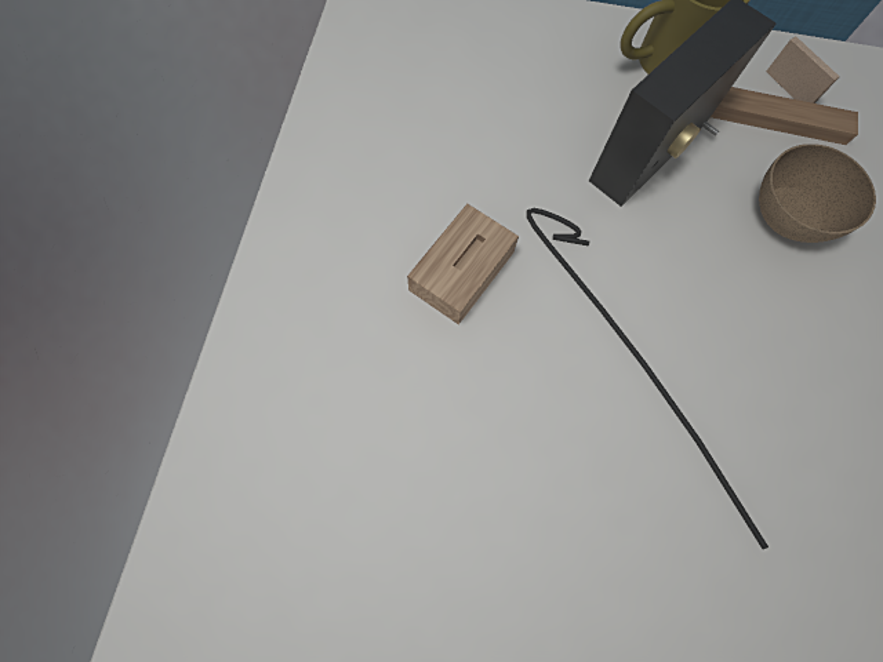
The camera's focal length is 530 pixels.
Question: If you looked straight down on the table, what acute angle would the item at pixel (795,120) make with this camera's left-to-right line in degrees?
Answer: 14

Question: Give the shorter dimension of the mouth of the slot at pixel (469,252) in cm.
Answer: 0.8

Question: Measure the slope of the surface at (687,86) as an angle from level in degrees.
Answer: 0

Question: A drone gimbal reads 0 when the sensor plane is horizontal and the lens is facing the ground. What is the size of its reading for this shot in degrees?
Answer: 19

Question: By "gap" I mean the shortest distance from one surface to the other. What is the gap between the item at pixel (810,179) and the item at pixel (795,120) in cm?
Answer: 4.7

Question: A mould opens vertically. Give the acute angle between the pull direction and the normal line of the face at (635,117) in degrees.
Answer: 90

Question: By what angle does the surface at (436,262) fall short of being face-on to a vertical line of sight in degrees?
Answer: 0

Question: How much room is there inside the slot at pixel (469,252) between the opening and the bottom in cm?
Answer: 0.8

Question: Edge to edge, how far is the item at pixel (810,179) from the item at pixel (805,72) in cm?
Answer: 7.4

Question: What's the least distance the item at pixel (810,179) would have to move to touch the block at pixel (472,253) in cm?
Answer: 20.3

